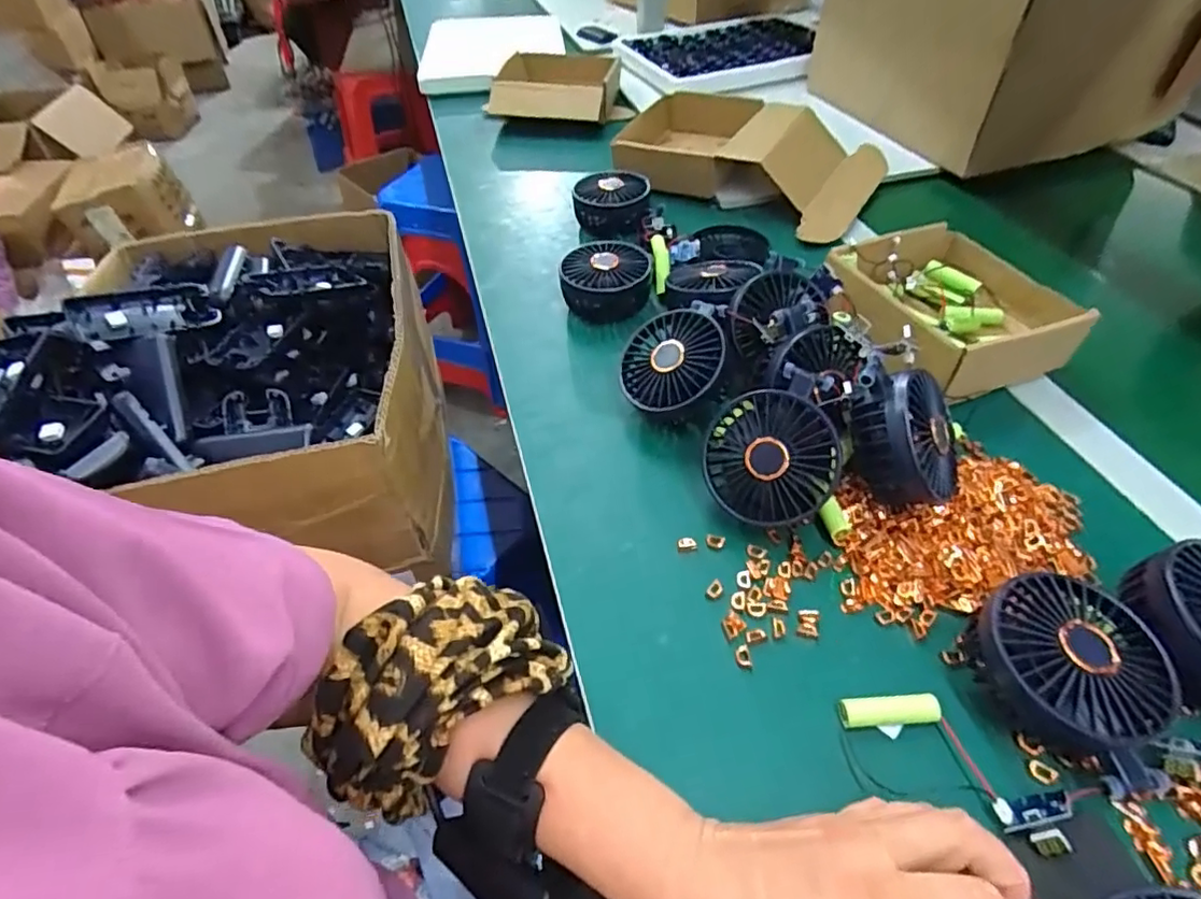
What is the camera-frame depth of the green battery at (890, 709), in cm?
34.0
